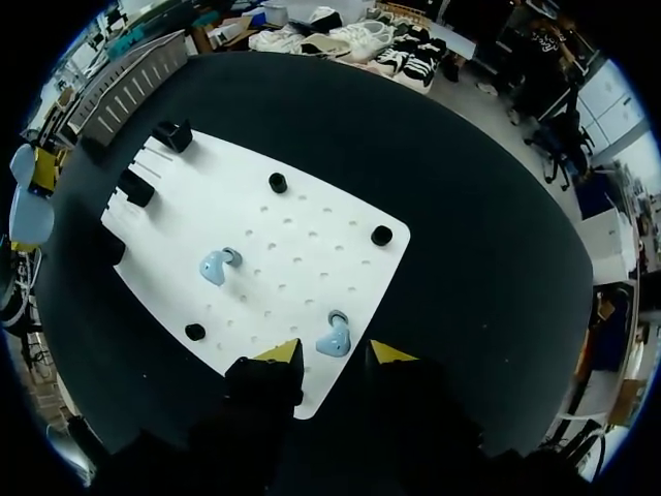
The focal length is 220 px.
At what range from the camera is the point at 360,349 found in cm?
13.9

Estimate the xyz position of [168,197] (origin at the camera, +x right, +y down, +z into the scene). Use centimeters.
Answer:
(-14.5, -5.4, 14.4)

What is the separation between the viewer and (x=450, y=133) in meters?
0.18

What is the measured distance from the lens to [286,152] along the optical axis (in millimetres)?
163

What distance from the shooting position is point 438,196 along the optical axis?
0.538 ft

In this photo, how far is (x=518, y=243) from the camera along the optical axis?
0.535ft

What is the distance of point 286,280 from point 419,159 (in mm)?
152

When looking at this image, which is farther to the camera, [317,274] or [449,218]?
[449,218]

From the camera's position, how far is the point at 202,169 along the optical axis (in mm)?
150

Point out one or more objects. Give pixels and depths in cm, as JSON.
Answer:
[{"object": "board", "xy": [310, 222], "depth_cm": 14.6}]

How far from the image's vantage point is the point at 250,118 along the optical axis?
0.17m

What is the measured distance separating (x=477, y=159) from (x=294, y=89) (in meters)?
0.21

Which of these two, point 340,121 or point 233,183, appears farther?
point 340,121

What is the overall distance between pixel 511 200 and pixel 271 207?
0.24m

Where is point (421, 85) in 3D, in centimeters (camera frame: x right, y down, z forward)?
(26.0, -52.3, 45.9)

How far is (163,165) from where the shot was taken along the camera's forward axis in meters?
0.15

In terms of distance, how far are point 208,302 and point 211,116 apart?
0.20 meters
